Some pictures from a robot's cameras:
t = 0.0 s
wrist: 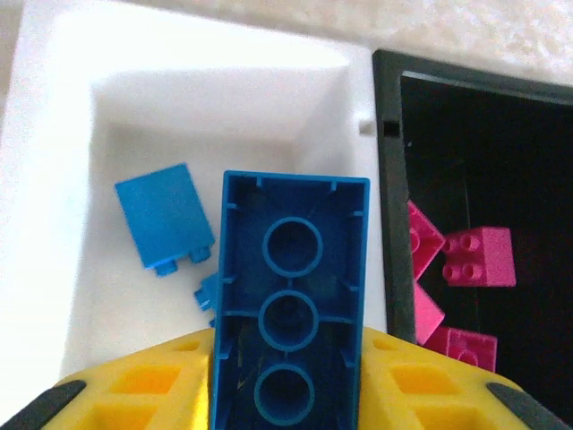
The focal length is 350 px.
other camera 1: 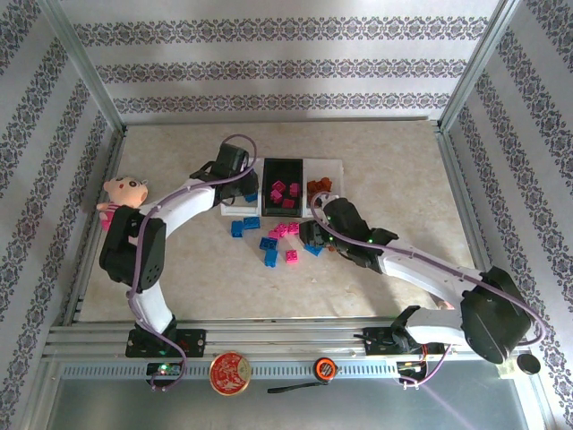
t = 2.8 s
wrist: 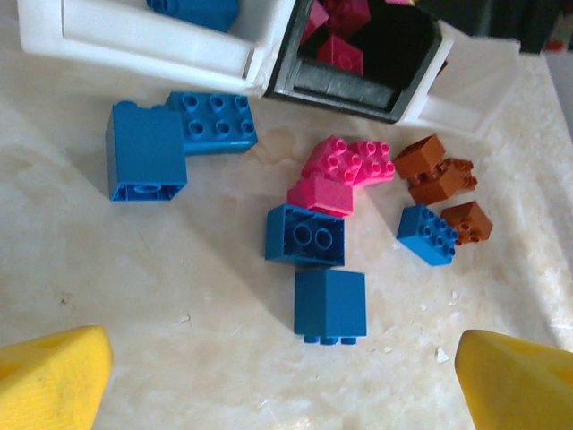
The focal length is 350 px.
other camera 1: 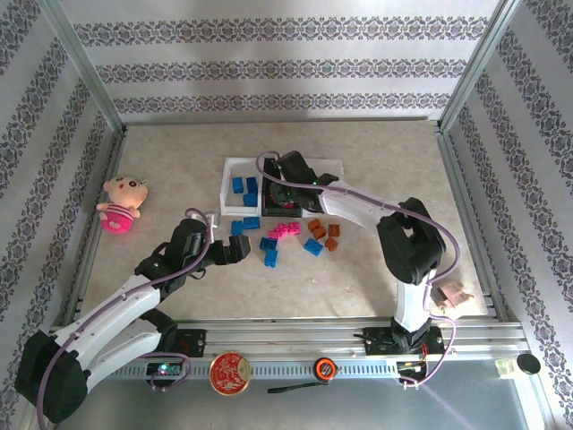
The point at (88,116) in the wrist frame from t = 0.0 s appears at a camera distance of 143 mm.
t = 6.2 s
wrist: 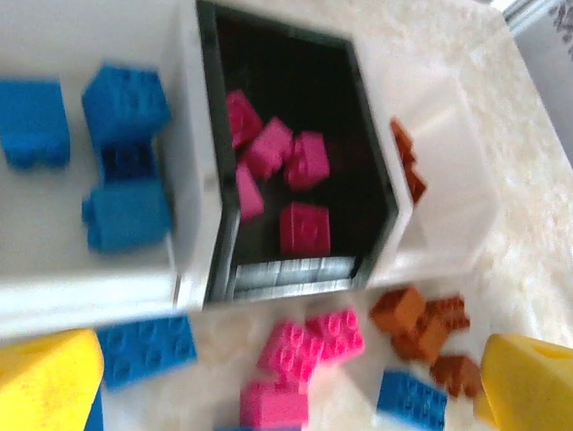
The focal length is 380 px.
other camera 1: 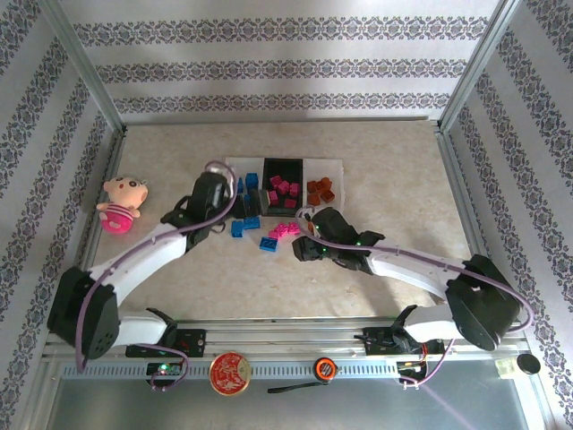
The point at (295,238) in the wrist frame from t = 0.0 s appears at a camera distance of 85 mm.
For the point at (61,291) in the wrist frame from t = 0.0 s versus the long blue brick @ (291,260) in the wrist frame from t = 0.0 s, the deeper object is the point at (61,291) in the wrist frame from t = 0.0 s.
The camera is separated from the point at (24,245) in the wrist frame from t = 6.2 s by 210 mm.
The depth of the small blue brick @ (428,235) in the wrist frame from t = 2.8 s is 278 mm.
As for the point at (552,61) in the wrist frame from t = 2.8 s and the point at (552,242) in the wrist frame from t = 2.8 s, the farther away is the point at (552,61) in the wrist frame from t = 2.8 s.
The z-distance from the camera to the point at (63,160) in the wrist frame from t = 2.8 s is 173 mm.
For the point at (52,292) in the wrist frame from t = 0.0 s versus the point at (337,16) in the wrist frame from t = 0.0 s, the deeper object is the point at (337,16) in the wrist frame from t = 0.0 s.
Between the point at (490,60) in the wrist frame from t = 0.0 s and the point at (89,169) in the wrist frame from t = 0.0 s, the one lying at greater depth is the point at (490,60) in the wrist frame from t = 0.0 s.
